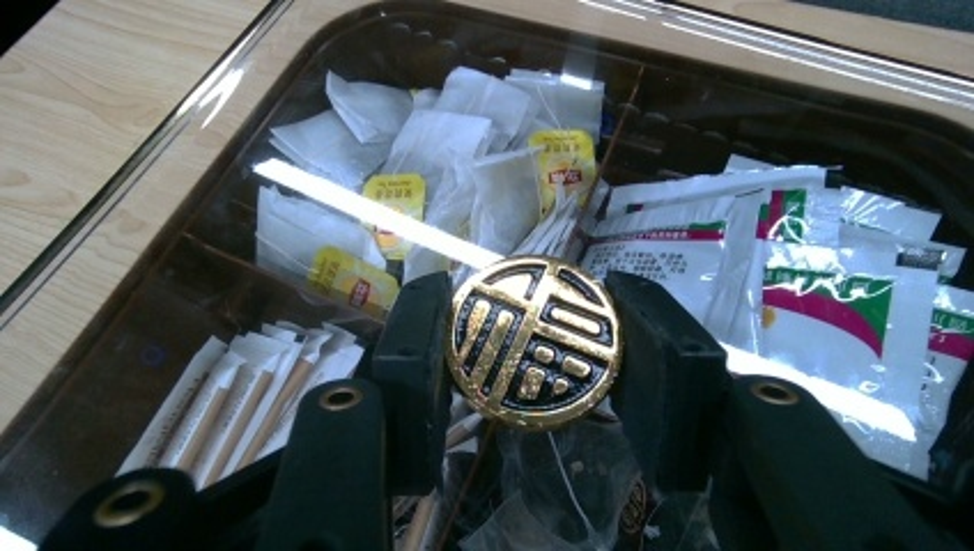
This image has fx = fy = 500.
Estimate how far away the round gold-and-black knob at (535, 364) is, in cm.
8.8
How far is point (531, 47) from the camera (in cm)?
19.8
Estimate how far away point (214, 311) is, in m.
0.185
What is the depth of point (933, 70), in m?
0.242
